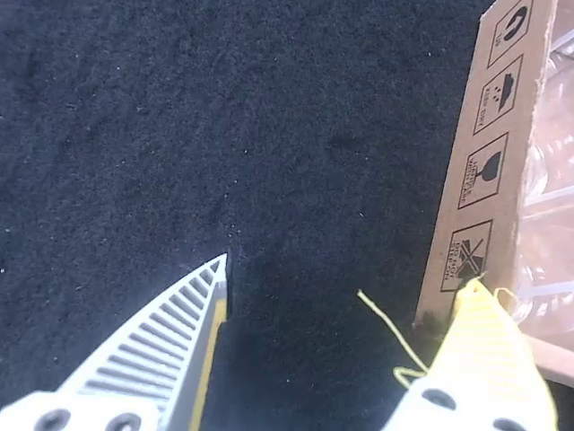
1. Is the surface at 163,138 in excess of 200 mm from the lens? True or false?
False.
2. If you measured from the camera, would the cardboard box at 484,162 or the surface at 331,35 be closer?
The cardboard box at 484,162.
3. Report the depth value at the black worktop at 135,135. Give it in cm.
15.8 cm.
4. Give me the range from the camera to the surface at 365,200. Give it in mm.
165 mm.
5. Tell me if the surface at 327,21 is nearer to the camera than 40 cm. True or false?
True.
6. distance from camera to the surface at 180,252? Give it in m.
0.151 m.
